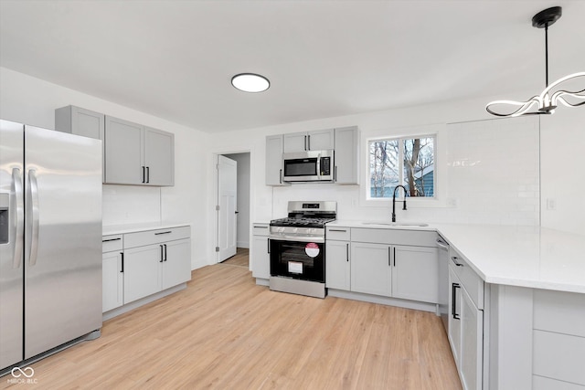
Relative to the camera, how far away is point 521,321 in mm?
1028

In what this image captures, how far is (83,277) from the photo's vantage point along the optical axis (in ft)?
7.07

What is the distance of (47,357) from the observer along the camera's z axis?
1.97m

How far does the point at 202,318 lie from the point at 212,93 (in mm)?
2396

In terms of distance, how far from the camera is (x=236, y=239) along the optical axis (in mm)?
5797

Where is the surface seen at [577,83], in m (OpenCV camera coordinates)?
(2.80, -1.10, 2.54)

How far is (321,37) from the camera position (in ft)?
6.20

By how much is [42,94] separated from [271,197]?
285cm

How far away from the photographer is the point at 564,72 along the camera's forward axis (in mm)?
2416

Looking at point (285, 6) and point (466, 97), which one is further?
point (466, 97)

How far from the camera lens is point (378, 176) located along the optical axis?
360cm

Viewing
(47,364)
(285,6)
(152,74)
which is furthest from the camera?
(152,74)

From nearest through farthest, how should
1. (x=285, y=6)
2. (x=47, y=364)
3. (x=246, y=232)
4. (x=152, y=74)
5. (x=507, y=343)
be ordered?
(x=507, y=343) → (x=285, y=6) → (x=47, y=364) → (x=152, y=74) → (x=246, y=232)

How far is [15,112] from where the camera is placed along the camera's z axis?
2377 mm

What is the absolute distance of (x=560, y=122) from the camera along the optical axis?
2.60 metres

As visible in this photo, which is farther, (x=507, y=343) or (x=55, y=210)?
(x=55, y=210)

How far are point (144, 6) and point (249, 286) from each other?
314 cm

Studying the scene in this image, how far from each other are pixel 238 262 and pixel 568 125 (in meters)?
4.79

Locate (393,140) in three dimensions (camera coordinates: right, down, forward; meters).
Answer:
(1.39, -0.75, 3.54)

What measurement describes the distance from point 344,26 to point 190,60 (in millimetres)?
1289

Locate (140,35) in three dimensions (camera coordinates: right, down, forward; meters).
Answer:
(-1.09, -1.14, 1.85)

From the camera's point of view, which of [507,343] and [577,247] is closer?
[507,343]

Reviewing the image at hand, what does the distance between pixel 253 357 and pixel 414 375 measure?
1152mm
